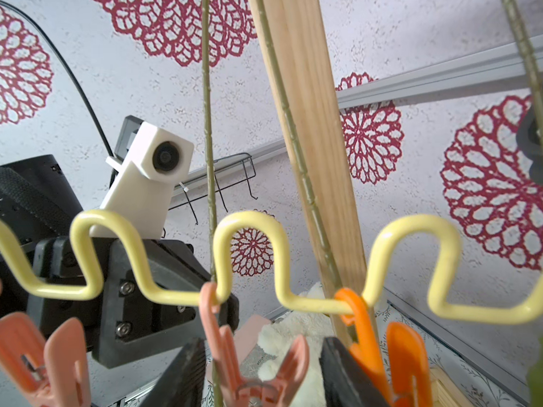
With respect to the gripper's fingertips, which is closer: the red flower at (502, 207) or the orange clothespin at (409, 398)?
the orange clothespin
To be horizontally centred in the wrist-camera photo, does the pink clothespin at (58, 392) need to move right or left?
right
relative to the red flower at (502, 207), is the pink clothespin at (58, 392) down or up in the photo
down
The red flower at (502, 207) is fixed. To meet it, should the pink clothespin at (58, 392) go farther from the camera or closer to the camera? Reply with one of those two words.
farther
